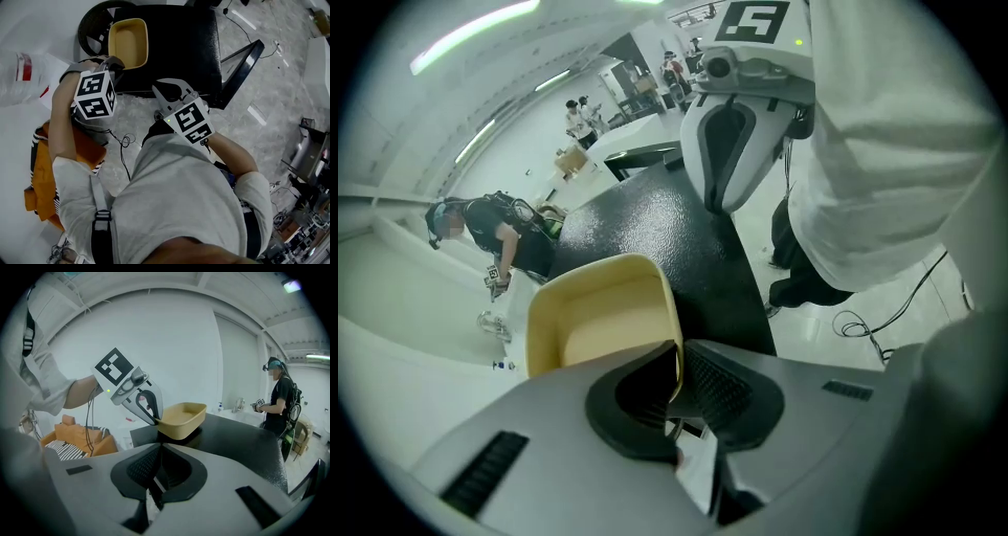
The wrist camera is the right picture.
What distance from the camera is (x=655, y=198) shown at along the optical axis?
228 mm

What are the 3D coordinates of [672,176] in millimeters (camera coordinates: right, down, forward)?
(-5, -145, 236)

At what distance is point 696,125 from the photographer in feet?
0.362

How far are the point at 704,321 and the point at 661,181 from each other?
22.0 centimetres

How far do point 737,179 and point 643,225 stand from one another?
143 mm

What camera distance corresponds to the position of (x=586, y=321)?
6.36 inches

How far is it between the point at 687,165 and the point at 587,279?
14.5cm

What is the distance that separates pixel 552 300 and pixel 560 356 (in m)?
0.070

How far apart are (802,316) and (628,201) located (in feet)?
4.025

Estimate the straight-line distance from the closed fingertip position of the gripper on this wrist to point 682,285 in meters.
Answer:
0.062

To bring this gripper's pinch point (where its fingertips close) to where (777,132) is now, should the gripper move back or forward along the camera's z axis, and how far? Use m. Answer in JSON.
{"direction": "back", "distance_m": 0.028}

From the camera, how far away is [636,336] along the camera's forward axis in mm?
154

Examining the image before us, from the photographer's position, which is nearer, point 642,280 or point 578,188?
point 642,280

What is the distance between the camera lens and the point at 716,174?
4.38 inches

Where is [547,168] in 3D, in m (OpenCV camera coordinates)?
(-3.739, -2.823, 3.428)

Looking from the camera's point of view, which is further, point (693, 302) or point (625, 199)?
point (625, 199)

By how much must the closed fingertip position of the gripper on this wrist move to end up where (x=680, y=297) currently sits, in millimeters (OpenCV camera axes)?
(-4, -22, 49)

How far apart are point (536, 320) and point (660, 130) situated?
3.136 meters

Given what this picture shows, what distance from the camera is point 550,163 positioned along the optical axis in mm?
3429

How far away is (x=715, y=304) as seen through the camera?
0.466 feet

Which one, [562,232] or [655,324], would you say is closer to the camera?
[655,324]

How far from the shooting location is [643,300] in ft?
0.525

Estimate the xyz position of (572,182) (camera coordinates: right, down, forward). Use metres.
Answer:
(-2.807, -2.287, 3.614)

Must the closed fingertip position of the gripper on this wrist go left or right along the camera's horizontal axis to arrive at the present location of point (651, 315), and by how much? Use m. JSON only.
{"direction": "left", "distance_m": 0.032}

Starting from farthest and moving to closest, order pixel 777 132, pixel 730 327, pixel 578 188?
pixel 578 188
pixel 730 327
pixel 777 132

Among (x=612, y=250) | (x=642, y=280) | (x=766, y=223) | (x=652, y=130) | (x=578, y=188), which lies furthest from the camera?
(x=578, y=188)

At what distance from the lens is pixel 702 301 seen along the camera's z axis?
149 millimetres
